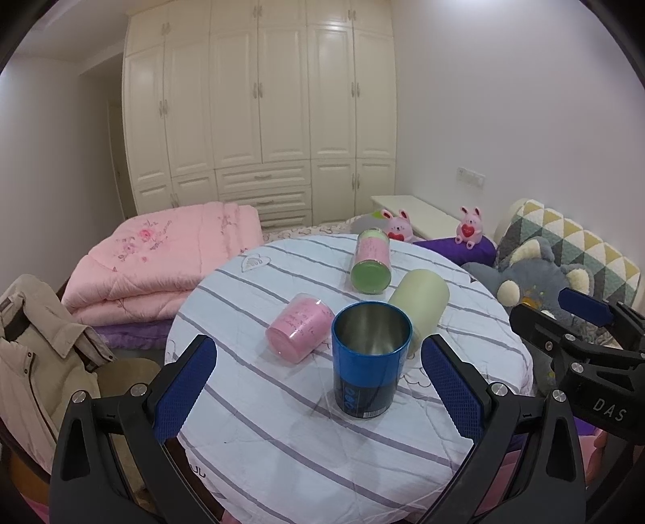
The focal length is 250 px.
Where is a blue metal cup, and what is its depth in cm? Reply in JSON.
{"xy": [369, 359], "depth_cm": 16.8}
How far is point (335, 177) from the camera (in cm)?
201.9
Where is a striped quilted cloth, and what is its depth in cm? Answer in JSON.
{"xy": [282, 443], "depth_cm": 18.9}
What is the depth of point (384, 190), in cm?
215.6
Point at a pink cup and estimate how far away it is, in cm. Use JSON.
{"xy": [298, 331], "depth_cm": 26.8}
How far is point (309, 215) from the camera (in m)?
2.139
